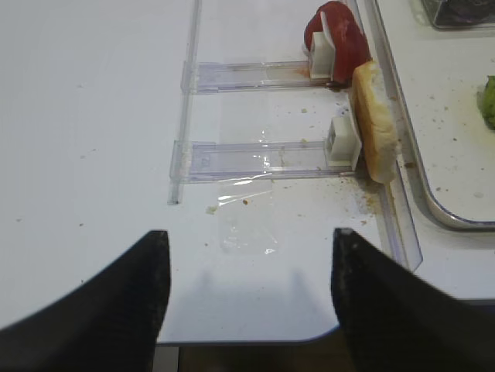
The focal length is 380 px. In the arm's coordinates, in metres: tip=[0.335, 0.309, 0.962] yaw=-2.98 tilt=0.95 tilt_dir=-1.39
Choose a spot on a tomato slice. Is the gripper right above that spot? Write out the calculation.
Tomato slice: pixel (349, 40)
Where the gripper would land: (256, 337)
Error right in the image ~ 0.087 m
Error up in the image ~ 0.227 m
Image right, in the arm's axes = (cos(yaw), sin(yaw)) = (cos(-2.98), sin(-2.98)) = (-0.987, -0.161)
Image up, in the arm's axes = (-sin(yaw), cos(yaw)) = (0.161, -0.987)
Move = error right * image right + error up * image up = 0.087 * (-0.987, -0.161) + 0.227 * (0.161, -0.987) = (-0.049, -0.238) m
New position = tip + move = (0.335, 0.309) + (-0.049, -0.238) = (0.286, 0.071) m
Distance to move = sqrt((-0.049)**2 + (-0.238)**2) = 0.243 m
Lined up (within 0.02 m)? 0.243 >= 0.02, so no
